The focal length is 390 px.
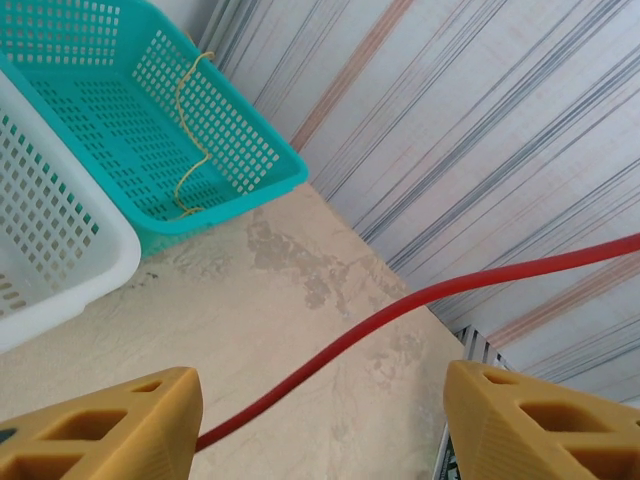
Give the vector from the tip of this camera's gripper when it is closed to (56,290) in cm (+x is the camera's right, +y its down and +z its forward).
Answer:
(-21.0, 0.8, 21.7)

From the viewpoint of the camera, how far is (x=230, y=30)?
741 millimetres

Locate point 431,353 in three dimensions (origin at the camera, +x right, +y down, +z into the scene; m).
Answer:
(0.177, 0.178, 0.597)

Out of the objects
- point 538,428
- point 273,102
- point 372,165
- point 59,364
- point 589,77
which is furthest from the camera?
point 273,102

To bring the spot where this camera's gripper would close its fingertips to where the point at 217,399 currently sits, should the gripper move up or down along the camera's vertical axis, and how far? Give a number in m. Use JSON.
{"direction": "down", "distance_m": 0.114}

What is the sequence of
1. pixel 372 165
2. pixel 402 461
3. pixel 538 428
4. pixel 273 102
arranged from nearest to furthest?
pixel 538 428 < pixel 402 461 < pixel 372 165 < pixel 273 102

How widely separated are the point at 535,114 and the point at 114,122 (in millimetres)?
588

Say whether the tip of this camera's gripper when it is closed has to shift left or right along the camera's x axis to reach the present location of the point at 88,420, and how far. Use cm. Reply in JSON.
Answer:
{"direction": "left", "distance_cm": 4.3}

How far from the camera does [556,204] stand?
595 millimetres

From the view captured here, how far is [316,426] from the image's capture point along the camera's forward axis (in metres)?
0.399

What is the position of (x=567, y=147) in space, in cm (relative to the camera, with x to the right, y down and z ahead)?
(36.8, -13.2, 56.5)

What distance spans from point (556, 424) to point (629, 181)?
629 mm

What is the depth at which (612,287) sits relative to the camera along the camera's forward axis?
59.7cm

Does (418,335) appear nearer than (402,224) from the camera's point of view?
Yes

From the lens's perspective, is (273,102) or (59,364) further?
(273,102)

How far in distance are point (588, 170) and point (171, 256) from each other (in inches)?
23.00

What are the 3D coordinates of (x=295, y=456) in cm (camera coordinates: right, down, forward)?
(-1.9, 20.7, 36.6)

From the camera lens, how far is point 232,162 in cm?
53.3

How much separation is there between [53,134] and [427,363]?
20.89 inches

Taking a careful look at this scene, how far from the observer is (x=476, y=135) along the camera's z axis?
61.4 cm

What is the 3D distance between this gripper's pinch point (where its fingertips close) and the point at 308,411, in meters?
0.344

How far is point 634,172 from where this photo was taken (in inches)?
21.21

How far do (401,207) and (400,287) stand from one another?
146 millimetres

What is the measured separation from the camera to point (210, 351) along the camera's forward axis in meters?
0.382

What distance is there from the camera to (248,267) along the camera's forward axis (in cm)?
48.3

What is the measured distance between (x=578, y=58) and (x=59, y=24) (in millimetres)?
668
